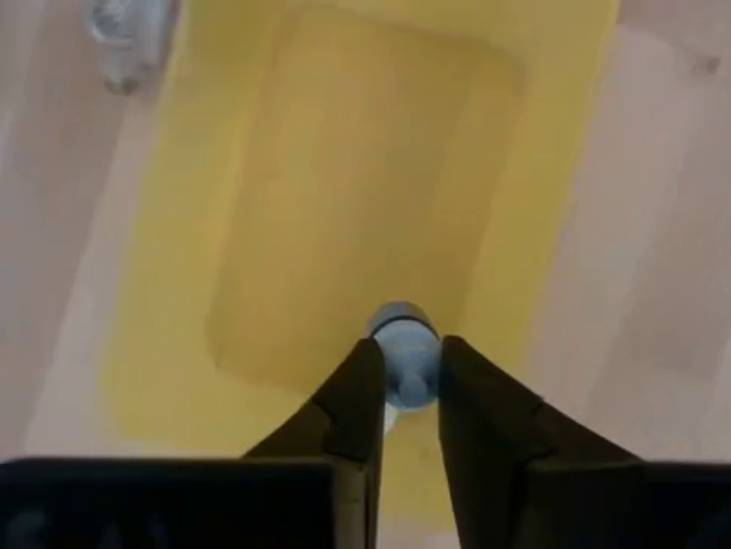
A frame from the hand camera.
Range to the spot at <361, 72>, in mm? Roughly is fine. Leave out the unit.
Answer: 207
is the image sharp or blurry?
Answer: It's fairly blurry, with soft edges throughout.
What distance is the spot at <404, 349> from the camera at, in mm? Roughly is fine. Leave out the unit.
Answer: 104
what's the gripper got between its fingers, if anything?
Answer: a small grey-blue rounded object
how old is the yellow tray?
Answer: Can't tell the tray's age from a photo.
